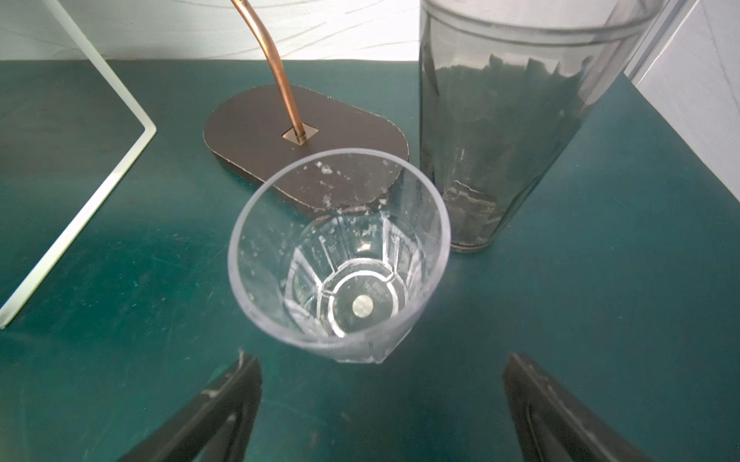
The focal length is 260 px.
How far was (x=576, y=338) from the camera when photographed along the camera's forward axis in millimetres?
163

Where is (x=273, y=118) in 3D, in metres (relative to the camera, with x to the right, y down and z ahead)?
(-0.108, -0.102, 0.265)

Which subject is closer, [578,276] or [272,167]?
[578,276]

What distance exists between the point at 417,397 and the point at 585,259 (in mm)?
155

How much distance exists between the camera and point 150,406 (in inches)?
5.81

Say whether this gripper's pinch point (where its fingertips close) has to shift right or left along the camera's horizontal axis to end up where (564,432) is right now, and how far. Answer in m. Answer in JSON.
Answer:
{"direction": "right", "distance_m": 0.047}

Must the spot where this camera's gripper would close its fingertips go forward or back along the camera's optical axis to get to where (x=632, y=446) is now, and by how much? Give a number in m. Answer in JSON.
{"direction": "back", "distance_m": 0.041}

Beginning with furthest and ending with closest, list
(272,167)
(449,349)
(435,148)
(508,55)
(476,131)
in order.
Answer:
(272,167) → (449,349) → (435,148) → (476,131) → (508,55)

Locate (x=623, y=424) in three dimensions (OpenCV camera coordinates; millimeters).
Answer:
(130, 100, 138)

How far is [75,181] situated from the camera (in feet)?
0.83

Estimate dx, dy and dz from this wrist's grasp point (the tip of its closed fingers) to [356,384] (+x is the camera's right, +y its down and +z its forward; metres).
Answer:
(-0.014, 0.036, 0.057)

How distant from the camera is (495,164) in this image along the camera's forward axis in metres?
0.13

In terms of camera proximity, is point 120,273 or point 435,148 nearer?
point 435,148

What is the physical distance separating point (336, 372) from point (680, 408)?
7.54 inches

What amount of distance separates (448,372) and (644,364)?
0.12 meters

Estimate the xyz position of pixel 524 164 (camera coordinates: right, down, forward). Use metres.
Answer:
(0.070, -0.027, 0.125)

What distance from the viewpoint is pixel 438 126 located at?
0.13 m

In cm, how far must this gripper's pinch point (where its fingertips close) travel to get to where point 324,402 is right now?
7.5

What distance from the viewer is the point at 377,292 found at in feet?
0.56

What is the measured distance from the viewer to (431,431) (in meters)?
0.14

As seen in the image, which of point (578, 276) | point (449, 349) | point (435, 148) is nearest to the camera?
point (435, 148)

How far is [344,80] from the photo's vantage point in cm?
35.5

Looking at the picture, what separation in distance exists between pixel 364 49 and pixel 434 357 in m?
0.39

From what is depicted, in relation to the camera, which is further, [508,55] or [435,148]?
[435,148]

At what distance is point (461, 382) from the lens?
0.15 metres

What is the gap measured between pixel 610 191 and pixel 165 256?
378mm

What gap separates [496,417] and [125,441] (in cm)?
20.0
